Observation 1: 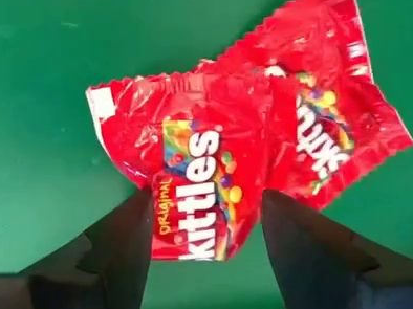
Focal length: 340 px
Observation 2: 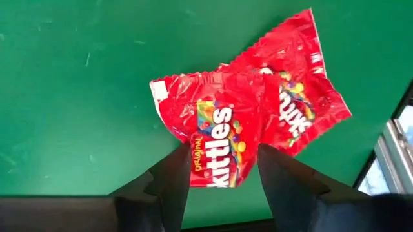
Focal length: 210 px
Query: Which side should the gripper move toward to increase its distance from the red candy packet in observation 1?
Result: Left.
